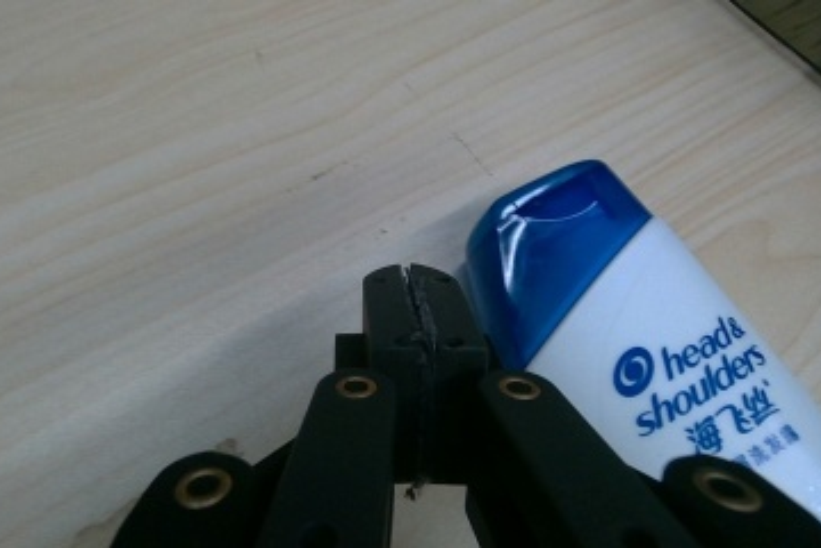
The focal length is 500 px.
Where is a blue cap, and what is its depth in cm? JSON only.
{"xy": [555, 229], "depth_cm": 11.0}
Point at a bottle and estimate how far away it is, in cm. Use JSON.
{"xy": [605, 313], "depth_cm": 10.2}
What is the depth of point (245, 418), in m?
0.120
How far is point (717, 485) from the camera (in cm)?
5.6
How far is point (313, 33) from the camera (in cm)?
17.5
